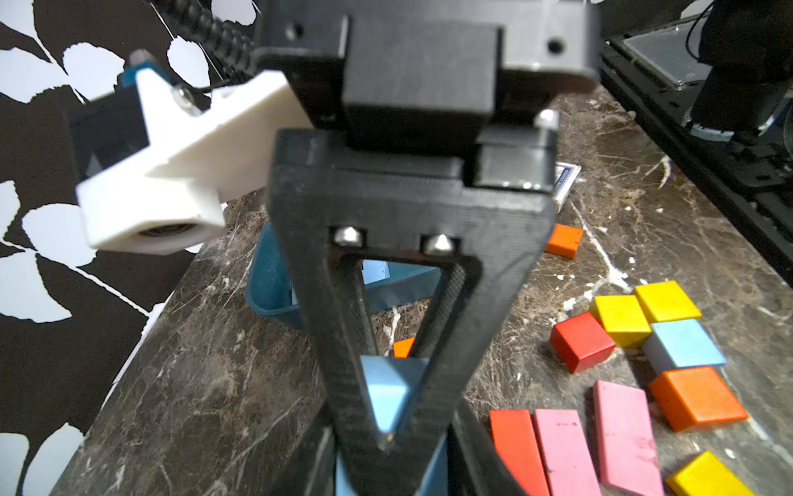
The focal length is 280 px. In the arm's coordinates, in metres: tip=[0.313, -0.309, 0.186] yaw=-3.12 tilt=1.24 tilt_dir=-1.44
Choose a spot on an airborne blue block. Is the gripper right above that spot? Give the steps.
Airborne blue block: at (388, 392)
Going straight down, the gripper lands at: (390, 397)
Error right in the image: about 0.007 m
Error up in the image: about -0.006 m
Image right, in the arm's axes = (cos(yaw), sin(yaw)) = (cos(-3.12), sin(-3.12)) = (-1.000, -0.022)
Image up, in the arm's axes = (-sin(yaw), cos(yaw)) = (0.022, -1.000)
Move = error right * image right + error up * image up = 0.007 * (-1.000, -0.022) + (-0.006) * (0.022, -1.000) = (-0.007, 0.006) m
Goal = tip + move = (0.313, -0.309) + (-0.007, 0.006) = (0.306, -0.303) m
Distance to move = sqrt((-0.007)^2 + 0.006^2) = 0.009 m
Lined up (within 0.02 m)? 0.009 < 0.02, so yes
